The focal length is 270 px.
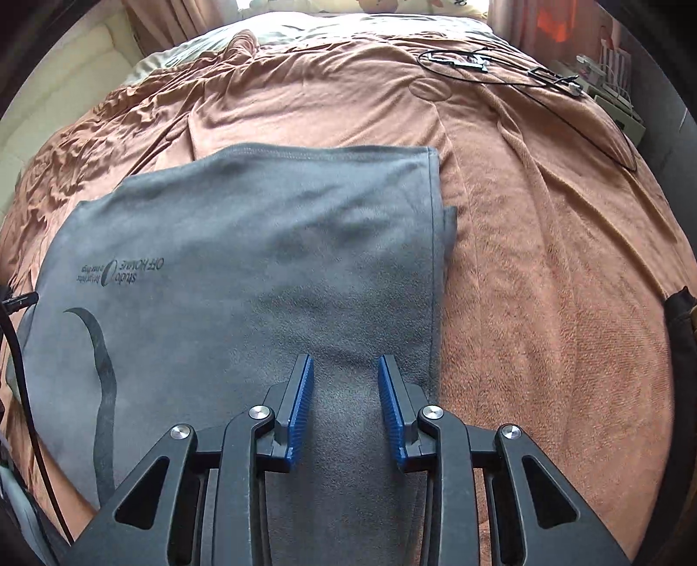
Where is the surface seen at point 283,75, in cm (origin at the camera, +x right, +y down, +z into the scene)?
(-9.7, -33.4, 32.0)

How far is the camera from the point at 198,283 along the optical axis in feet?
0.526

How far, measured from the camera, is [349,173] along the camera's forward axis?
18.5 cm

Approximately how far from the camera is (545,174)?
18.5cm

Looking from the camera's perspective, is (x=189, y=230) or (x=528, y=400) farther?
(x=189, y=230)

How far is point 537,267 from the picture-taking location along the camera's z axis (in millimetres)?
152

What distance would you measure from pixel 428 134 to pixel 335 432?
0.255 metres

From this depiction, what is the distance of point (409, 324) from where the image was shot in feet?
0.443

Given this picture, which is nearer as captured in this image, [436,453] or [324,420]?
[436,453]

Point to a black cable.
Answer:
(17, 348)

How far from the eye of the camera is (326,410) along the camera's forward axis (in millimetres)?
121

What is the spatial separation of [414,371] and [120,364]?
195 millimetres

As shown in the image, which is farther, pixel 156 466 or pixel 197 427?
pixel 197 427

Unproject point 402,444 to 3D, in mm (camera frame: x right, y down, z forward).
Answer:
(17, 46, 75)

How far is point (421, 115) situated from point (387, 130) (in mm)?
51

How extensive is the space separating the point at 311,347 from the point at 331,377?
1.8 centimetres

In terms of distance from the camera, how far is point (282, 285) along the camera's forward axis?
15.2cm

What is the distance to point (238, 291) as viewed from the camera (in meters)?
0.155
